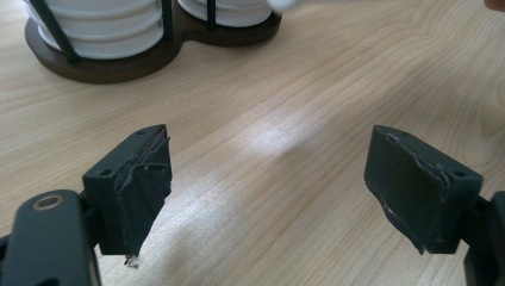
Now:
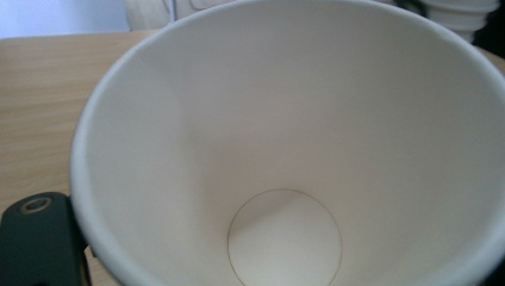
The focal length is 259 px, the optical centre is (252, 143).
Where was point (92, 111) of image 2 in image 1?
moved
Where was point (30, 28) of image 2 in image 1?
out of view
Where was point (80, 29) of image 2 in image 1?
out of view
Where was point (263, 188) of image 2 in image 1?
out of view
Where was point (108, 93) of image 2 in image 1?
moved
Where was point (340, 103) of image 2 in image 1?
out of view
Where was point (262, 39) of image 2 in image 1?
out of view
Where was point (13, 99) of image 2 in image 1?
out of view
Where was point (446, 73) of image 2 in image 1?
out of view
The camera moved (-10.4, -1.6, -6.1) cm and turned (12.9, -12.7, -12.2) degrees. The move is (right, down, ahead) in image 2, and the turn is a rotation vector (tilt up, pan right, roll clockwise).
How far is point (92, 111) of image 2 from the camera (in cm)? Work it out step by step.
Same point in image 1: it moved, so can't triangulate
Depth ≈ 7.2 cm
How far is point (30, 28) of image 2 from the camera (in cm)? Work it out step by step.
Same point in image 1: out of view, so can't triangulate
Depth ≈ 124.3 cm
